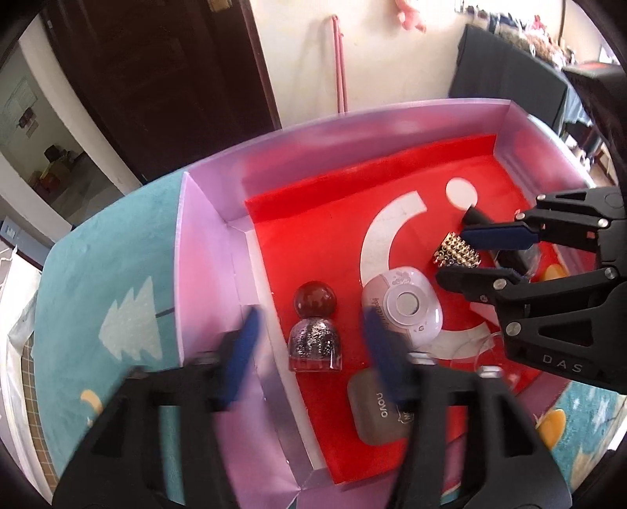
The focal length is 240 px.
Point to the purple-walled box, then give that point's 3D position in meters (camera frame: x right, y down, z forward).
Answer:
(220,243), at (-0.065, -0.005, 0.165)

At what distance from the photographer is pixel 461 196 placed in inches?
6.85

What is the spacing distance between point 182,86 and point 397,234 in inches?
33.05

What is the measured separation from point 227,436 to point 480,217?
209 mm

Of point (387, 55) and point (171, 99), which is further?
point (387, 55)

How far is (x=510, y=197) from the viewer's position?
6.54 inches

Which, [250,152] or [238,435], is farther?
[250,152]

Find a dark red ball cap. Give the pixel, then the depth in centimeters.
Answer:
(315, 299), 13.3 centimeters

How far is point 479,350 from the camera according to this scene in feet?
0.397

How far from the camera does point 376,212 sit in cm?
17.7

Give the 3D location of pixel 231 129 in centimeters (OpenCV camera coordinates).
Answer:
(-29.9, -44.6, 78.5)

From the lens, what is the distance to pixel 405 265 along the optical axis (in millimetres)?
157

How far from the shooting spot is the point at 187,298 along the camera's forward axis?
0.101m

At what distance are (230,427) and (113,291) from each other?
7.54 inches

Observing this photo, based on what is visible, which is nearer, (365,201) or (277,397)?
(277,397)

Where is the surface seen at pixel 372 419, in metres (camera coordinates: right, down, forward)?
(0.031, 0.087, 0.099)

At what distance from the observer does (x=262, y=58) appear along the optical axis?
562mm

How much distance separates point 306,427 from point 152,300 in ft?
0.511

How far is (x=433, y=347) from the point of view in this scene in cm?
12.9
